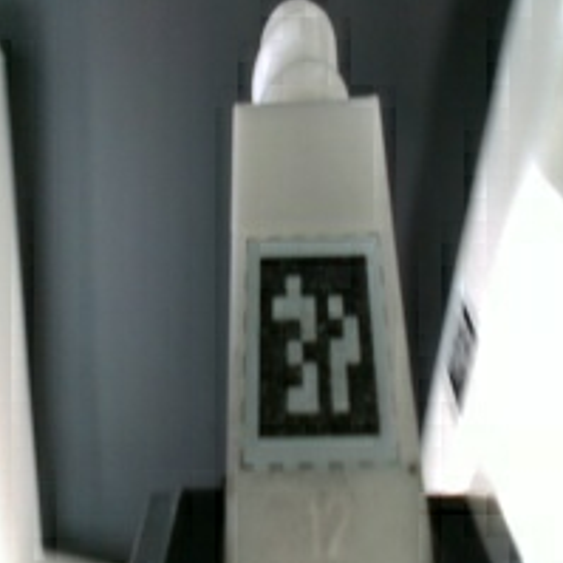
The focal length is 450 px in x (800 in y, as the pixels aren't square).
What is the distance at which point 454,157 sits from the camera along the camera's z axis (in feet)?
0.567

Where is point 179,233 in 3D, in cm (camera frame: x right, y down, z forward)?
(-4.3, -1.1, 18.9)

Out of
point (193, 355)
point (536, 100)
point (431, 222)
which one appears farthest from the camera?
point (193, 355)

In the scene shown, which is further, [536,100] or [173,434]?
[173,434]

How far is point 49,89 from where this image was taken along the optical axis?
0.178 meters

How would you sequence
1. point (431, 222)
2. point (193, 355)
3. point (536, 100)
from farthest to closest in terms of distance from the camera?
point (193, 355)
point (431, 222)
point (536, 100)

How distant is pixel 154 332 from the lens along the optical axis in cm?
20.1

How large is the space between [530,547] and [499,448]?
0.038 meters

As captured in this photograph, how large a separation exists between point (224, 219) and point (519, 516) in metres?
0.158

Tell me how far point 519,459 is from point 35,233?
221mm

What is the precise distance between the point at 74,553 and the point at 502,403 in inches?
8.41

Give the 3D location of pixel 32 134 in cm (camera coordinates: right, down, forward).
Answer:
(-10.1, -3.4, 18.3)

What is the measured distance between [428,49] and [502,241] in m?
0.052

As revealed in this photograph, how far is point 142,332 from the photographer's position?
0.202 metres

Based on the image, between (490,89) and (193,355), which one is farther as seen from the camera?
(193,355)

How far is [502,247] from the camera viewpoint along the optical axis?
17.6 cm

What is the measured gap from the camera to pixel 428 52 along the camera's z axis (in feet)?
0.541

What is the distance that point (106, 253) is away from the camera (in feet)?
0.635

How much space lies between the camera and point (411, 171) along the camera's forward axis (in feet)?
0.576

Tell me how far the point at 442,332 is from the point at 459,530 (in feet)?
0.395

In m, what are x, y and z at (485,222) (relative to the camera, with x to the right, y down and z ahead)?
(0.080, -0.013, 0.176)

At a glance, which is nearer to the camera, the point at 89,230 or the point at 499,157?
the point at 499,157

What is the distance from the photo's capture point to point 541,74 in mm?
152
